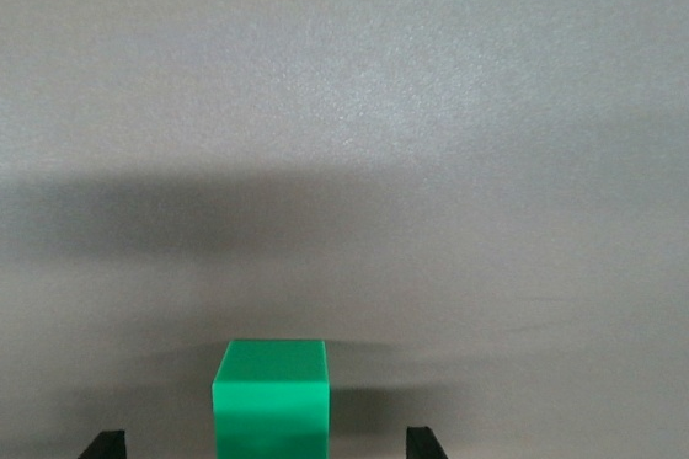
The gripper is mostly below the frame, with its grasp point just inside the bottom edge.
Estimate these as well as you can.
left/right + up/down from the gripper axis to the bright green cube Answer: 0.002 metres to the right, 0.012 metres up
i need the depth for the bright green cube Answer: around 0.144 metres
